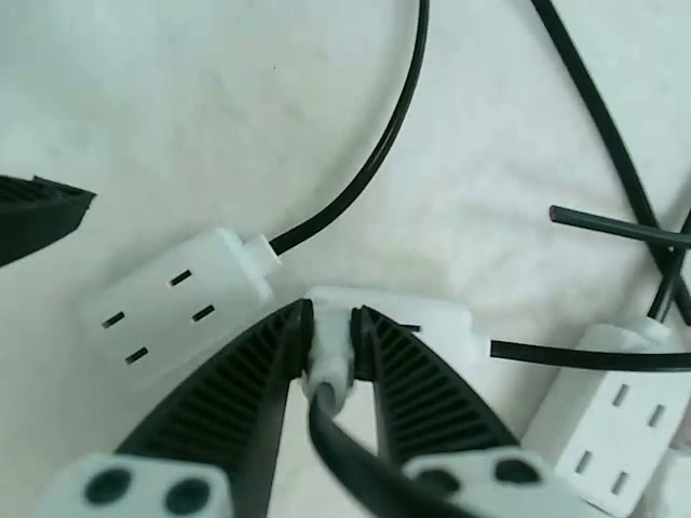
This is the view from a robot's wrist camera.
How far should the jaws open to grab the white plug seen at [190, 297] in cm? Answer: 2.9
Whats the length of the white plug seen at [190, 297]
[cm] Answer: 5.4
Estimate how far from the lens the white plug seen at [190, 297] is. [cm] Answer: 13.6
